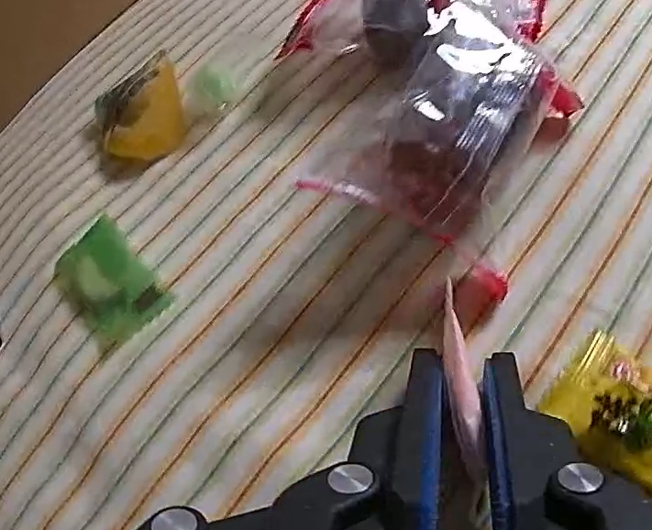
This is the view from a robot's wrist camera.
Query: Judge whether the spot at (189, 29) lies more than 13 centimetres away from the camera.
Result: Yep
Query: please estimate depth for the spot at (216, 359)
Report lengths in centimeters. Roughly is fine. Just the number.
Result: 14
Query: i need the depth for the spot at (185, 514)
Report lengths in centimeters. Roughly is fine. Just the number.
Result: 7
Query: how far behind the spot at (584, 214), depth-wise, is the spot at (135, 175) (centimeters)? Roughly is fine. Just the number.
Result: 5
Query: Find the distance between the spot at (473, 490) and the camera. Report lengths in centimeters. Roughly is fine. Just the number.
Result: 11
Query: Please report the distance between the lens and the spot at (503, 469). Report lengths in centimeters. Roughly is fine. Just the number.
Result: 8
